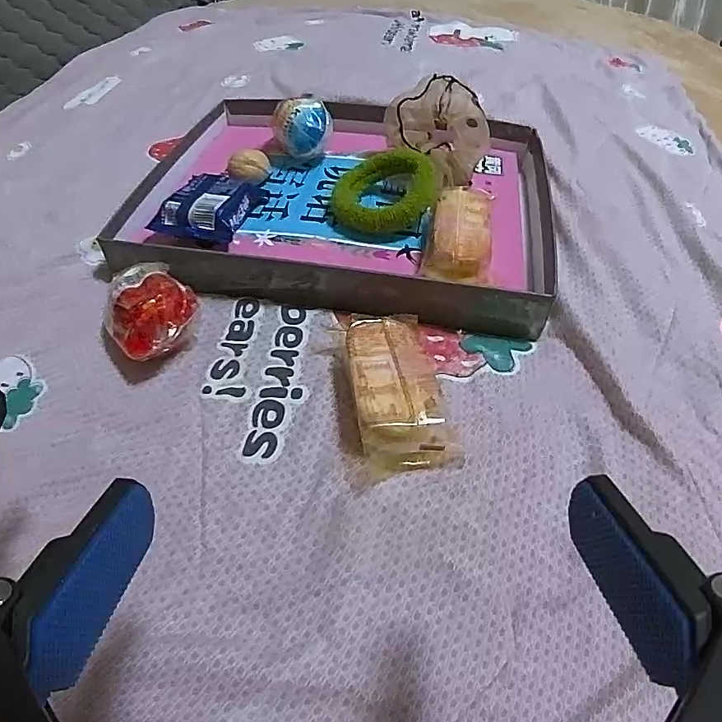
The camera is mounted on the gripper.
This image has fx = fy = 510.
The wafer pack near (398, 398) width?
4.2 cm.
